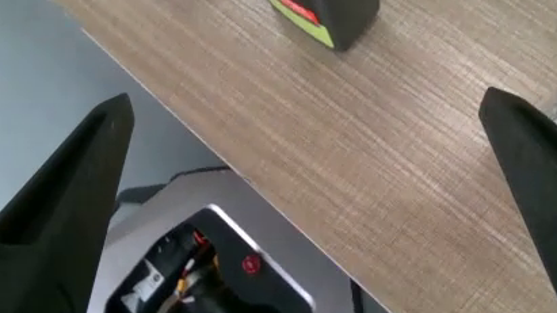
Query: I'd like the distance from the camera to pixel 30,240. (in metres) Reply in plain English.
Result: Looking through the camera, pixel 30,240 is about 0.079 metres away.
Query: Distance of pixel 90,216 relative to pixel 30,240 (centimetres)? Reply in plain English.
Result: The vector from pixel 30,240 to pixel 90,216 has a length of 1.5 centimetres.
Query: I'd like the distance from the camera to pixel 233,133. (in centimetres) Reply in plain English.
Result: The distance from the camera to pixel 233,133 is 26.8 centimetres.
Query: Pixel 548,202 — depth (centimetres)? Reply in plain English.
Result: From where the picture was taken, pixel 548,202 is about 9.2 centimetres away.
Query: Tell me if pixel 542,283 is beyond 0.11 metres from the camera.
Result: yes
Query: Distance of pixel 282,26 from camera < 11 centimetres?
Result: no
